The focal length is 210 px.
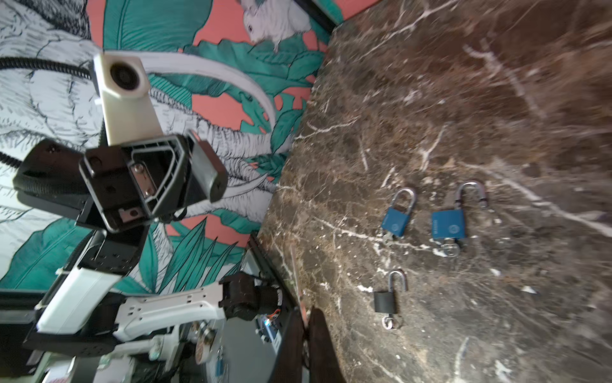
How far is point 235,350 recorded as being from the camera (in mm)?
677

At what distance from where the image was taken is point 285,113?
0.75 meters

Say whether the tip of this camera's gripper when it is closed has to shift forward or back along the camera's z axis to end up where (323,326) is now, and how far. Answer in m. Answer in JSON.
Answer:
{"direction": "back", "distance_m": 0.017}

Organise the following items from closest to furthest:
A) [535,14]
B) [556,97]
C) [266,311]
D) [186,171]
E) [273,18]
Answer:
1. [186,171]
2. [556,97]
3. [535,14]
4. [266,311]
5. [273,18]

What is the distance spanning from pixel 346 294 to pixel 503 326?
0.719 feet

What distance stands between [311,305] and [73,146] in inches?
26.37

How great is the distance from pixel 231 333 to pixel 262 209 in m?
0.41

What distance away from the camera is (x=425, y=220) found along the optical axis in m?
0.32

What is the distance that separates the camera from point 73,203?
0.23 meters

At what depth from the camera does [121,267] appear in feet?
0.95

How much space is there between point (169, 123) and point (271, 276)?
49.3 cm

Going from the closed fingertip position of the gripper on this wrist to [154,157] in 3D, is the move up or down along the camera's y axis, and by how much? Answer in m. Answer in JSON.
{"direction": "up", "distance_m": 0.085}

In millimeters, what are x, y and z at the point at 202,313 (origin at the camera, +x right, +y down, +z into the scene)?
(-209, 222, 442)

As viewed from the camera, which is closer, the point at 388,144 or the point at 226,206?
the point at 388,144

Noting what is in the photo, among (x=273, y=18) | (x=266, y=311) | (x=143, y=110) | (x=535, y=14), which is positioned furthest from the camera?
(x=273, y=18)

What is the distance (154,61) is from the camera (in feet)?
1.80

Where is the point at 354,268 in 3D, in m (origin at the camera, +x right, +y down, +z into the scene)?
(0.094, 0.121, 0.394)

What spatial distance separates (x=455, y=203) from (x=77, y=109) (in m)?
0.80

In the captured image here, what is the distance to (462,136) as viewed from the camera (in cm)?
30.4

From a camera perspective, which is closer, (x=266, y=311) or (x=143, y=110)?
(x=143, y=110)

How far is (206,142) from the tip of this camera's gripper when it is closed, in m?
0.12

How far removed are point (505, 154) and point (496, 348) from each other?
20.4 centimetres

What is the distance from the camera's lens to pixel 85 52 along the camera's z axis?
487mm

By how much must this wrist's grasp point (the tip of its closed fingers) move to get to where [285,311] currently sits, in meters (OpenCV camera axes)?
(-0.043, 0.202, 0.421)

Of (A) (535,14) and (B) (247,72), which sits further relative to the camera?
(B) (247,72)

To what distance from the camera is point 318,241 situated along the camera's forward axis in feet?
1.62

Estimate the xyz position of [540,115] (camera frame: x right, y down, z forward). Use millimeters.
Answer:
(269, -89, 243)
